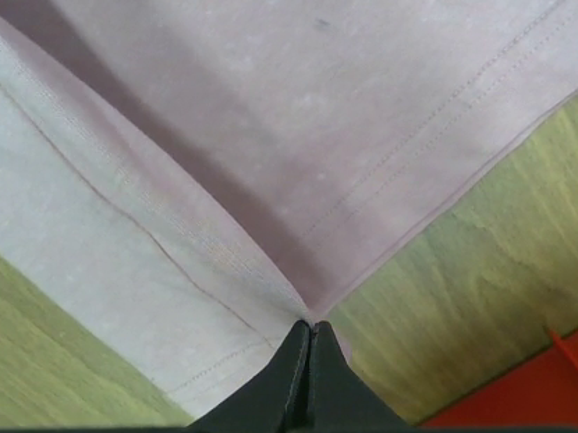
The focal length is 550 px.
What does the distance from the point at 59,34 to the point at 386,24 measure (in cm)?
10.2

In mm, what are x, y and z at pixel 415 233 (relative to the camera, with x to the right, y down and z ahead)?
(47, 6, 201)

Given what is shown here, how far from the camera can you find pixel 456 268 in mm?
207

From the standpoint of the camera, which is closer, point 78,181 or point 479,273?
point 78,181

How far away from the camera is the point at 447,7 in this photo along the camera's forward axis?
17.6cm

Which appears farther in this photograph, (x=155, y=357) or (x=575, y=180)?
(x=155, y=357)

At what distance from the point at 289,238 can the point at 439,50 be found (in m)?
0.08

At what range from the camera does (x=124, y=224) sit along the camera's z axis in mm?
192

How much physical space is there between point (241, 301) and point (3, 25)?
110mm

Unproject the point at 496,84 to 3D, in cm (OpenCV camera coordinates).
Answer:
(7.0, -4.4, 18.2)

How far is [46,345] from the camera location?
0.713 feet

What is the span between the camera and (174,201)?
0.585ft

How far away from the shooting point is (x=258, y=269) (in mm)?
176

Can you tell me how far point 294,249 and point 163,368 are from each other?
7.3cm

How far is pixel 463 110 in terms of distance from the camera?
0.18 meters

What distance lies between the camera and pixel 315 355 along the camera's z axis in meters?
0.12

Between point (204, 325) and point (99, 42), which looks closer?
point (99, 42)

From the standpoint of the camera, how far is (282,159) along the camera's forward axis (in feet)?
0.63

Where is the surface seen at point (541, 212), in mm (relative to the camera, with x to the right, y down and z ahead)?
(95, -2, 199)

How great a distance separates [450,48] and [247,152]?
76mm
